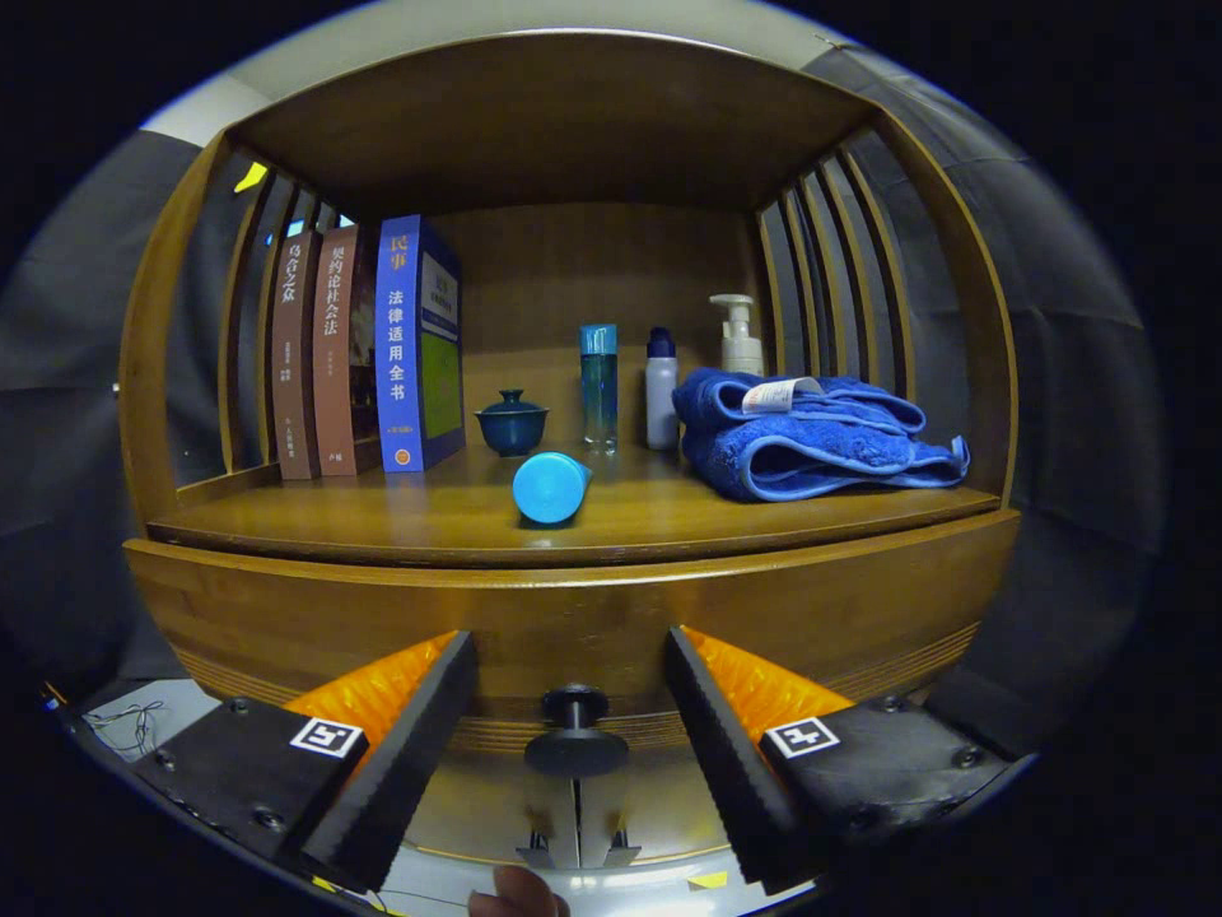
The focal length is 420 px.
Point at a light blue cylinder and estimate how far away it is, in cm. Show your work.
Position in the image: (549, 479)
Endpoints: (514, 474), (582, 500)
Apparent span = √((582 - 514)² + (500 - 474)²) = 73 px
True span ≈ 3.1 cm
Distance = focal length × true span / apparent span = 420 × 3.1 / 73 = 17.8 cm
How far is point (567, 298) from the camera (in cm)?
45.1
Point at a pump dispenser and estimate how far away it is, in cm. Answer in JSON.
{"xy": [742, 348], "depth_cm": 38.0}
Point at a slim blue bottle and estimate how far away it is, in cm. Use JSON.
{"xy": [600, 409], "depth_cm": 39.8}
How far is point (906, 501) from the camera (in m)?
0.176
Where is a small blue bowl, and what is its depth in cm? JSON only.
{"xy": [509, 422], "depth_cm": 37.2}
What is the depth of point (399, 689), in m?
0.095
